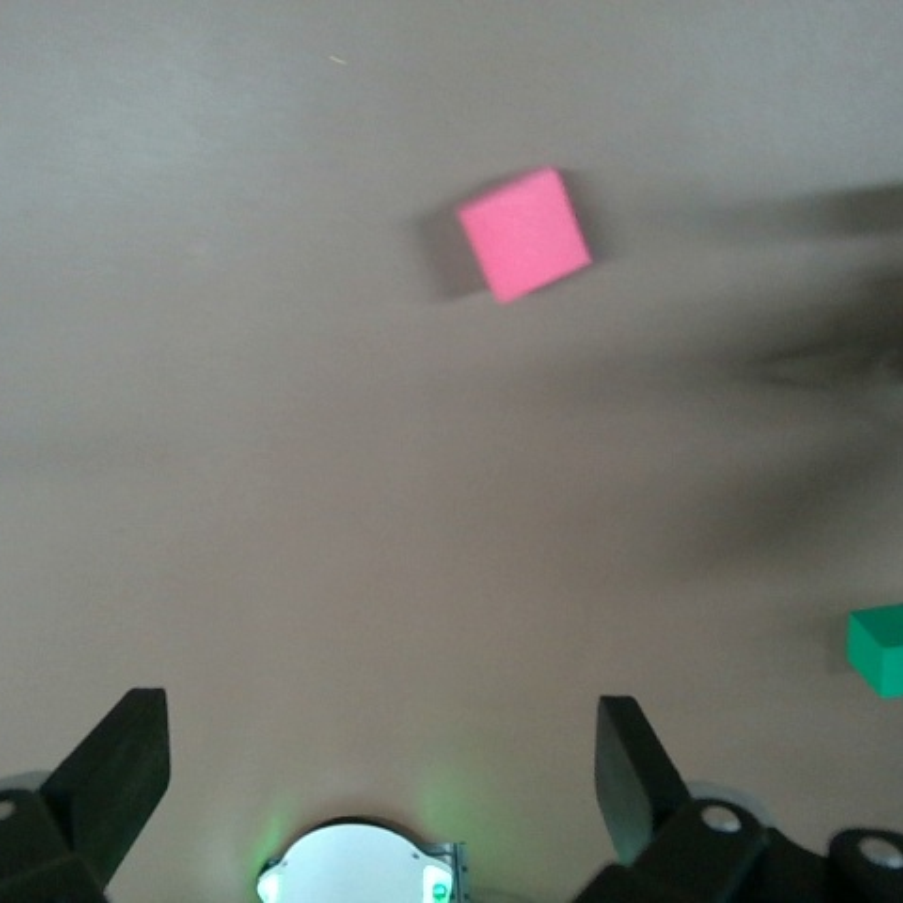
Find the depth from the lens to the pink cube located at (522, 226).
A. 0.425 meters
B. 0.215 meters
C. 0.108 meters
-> A
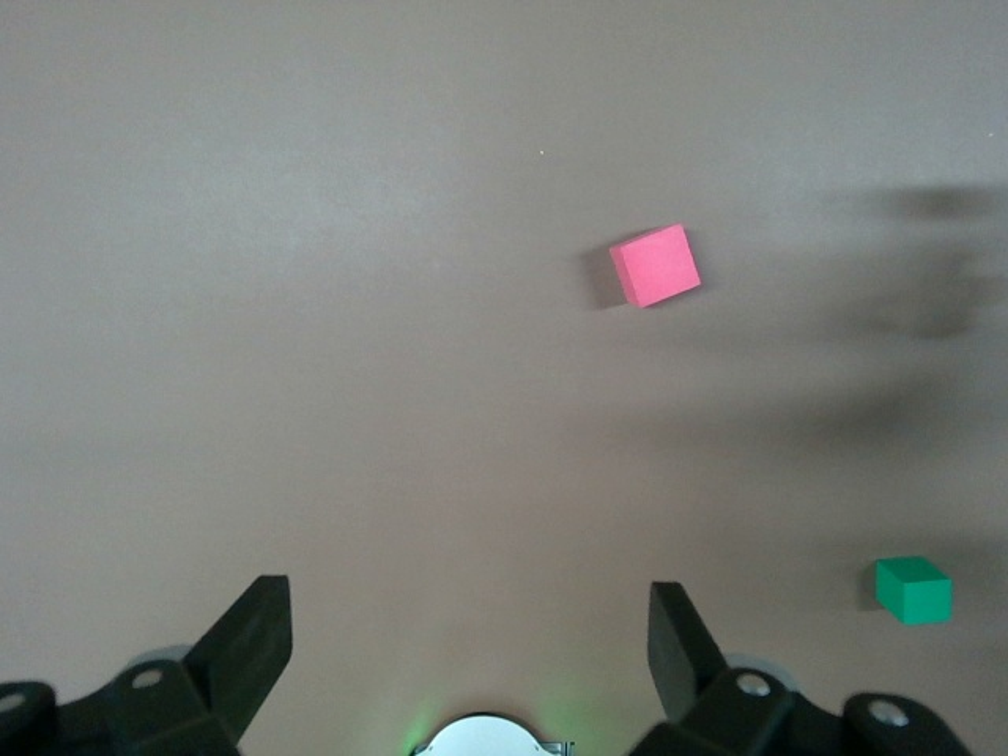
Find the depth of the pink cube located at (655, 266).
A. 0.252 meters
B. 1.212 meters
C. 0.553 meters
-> C
